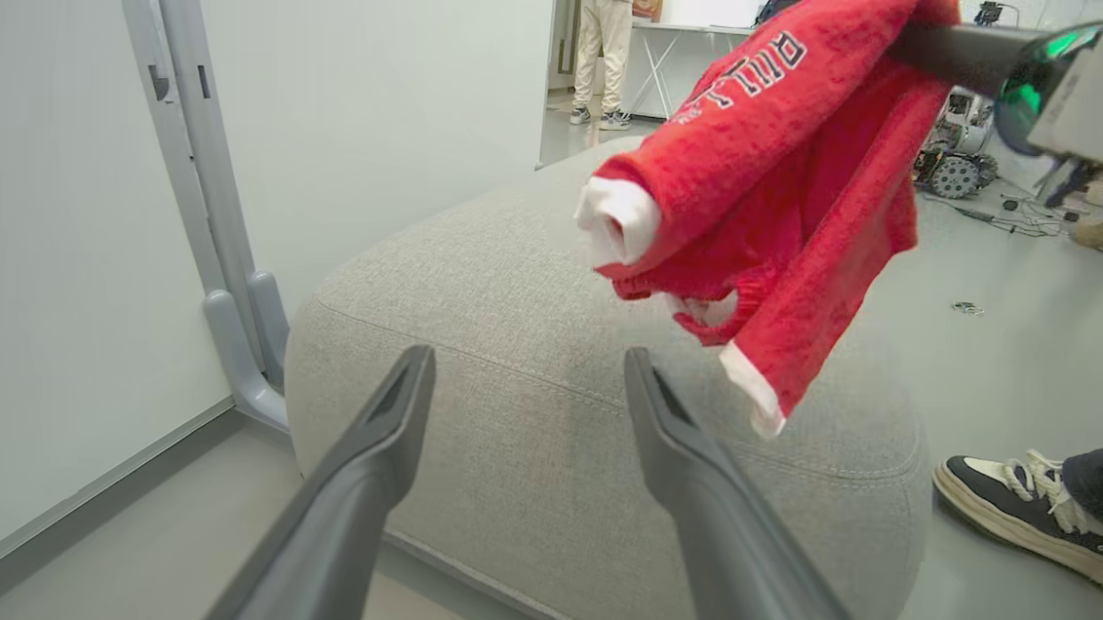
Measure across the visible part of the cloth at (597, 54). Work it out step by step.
True span ≈ 33.5 cm
Opposite edges: (577, 53), (626, 57)
Span in the image = √((626 − 577)² + (57 − 53)²) = 49 px
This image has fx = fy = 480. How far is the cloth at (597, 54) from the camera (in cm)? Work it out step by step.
Depth = focal length × true span / span in the image = 480 × 33.5 / 49 = 328.2 cm
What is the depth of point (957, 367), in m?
1.170
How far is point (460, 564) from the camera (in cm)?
43.9
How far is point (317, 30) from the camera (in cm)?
63.6
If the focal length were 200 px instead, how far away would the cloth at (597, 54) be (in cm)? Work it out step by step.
Depth = focal length × true span / span in the image = 200 × 33.5 / 49 = 136.7 cm
